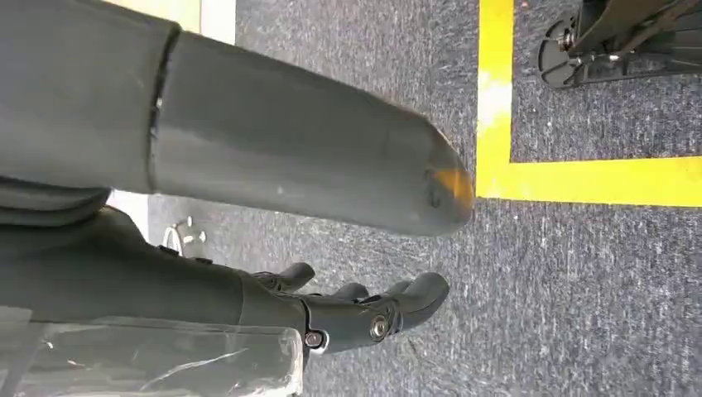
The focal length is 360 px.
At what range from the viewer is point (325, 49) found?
84.9cm

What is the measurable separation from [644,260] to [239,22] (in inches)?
46.95

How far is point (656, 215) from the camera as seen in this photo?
41.8 centimetres

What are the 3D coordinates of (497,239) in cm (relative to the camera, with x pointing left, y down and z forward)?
(-22.8, 6.0, 56.1)

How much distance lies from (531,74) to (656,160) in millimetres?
195

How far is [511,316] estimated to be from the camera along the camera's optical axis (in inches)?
21.55

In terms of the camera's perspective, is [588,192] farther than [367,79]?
No

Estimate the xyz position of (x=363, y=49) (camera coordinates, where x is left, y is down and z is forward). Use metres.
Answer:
(-0.024, -0.325, 0.762)

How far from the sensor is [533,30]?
1.670ft

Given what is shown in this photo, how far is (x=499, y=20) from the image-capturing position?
1.790ft

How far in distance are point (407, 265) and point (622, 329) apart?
1.117 feet

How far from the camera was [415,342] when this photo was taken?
680 millimetres

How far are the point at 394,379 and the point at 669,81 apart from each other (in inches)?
25.52

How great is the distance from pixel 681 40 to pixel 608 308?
321 millimetres

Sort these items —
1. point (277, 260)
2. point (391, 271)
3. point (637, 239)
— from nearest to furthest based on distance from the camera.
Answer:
point (637, 239)
point (391, 271)
point (277, 260)

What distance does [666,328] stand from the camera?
41.5cm

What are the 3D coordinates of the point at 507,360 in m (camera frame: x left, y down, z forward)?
(-0.242, 0.247, 0.551)

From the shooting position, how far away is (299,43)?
922mm

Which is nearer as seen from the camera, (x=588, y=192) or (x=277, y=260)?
(x=588, y=192)

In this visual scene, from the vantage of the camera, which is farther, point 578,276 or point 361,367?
point 361,367

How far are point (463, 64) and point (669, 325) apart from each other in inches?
17.87

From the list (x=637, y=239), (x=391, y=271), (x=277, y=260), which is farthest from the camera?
(x=277, y=260)

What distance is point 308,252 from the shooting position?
3.043ft
